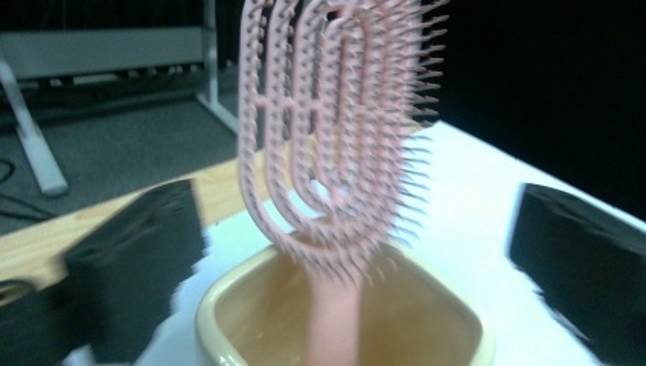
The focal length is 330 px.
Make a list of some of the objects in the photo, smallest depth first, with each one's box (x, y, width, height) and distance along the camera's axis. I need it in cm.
beige ceramic bowl: [197, 246, 297, 120], 13.6 cm
gray metal table frame: [0, 0, 238, 197], 116.3 cm

